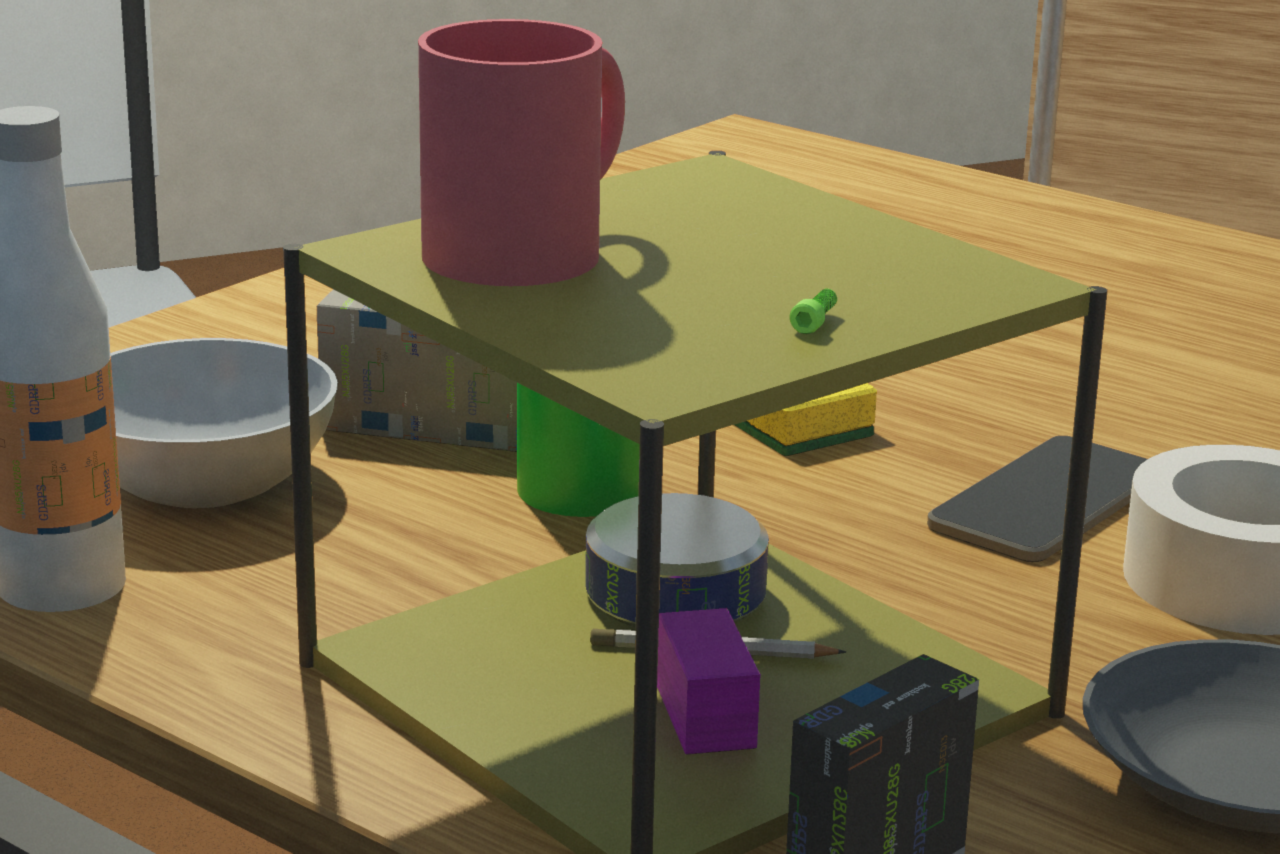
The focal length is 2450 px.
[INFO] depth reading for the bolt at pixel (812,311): 0.94 m
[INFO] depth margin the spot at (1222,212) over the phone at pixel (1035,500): 1.68 m
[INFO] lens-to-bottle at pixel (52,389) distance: 1.10 m
